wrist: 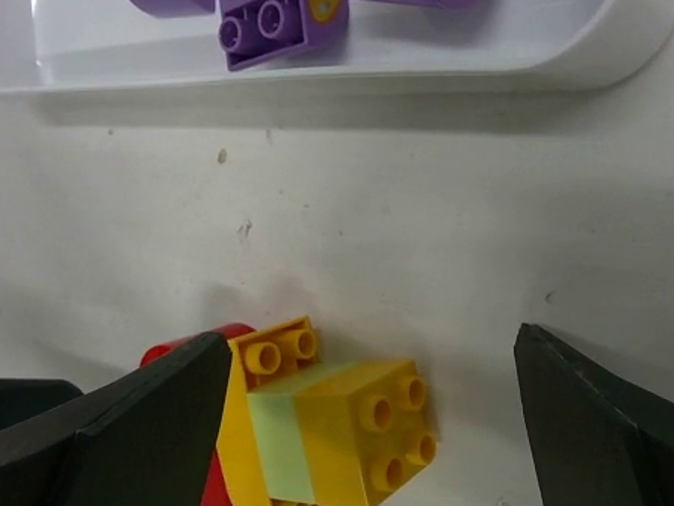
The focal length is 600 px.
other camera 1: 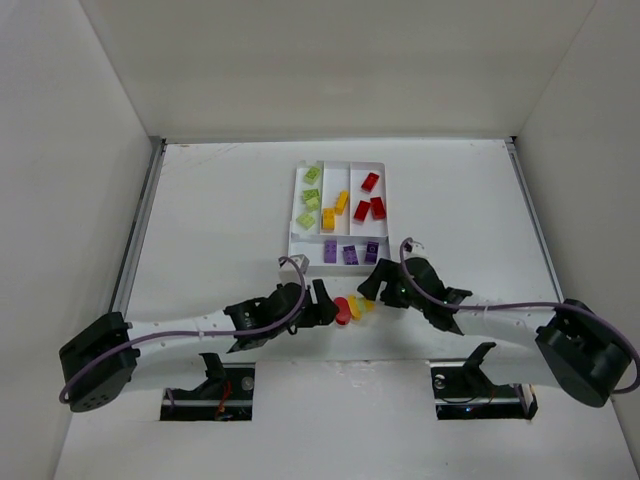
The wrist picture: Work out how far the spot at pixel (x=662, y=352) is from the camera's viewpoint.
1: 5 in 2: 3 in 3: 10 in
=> 1: 5 in
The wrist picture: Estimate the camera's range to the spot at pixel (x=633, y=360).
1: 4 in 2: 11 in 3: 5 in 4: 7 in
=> 3: 5 in
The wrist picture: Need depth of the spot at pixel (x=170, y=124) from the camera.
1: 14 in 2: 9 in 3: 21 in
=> 2: 9 in
